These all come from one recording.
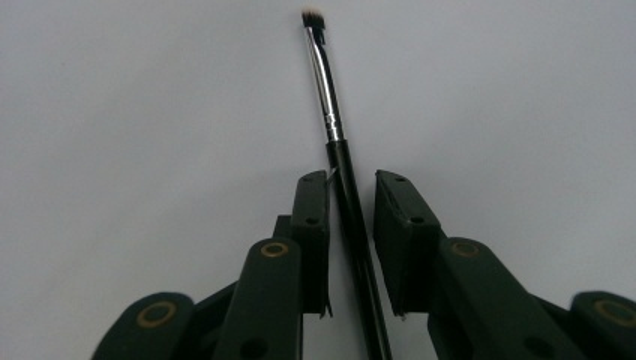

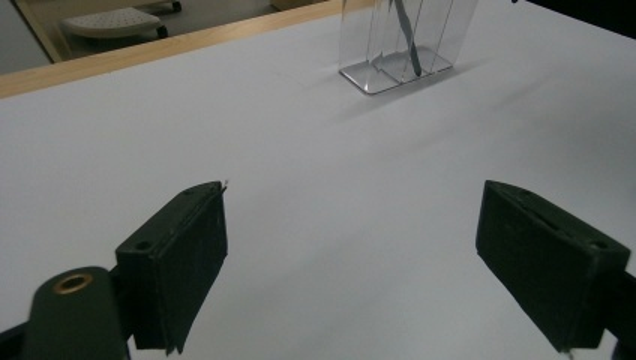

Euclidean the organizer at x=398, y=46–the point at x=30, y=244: 31.8 cm
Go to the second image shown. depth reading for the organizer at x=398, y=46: 29.6 cm
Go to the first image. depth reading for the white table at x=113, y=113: 11.5 cm
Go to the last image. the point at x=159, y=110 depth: 30.3 cm
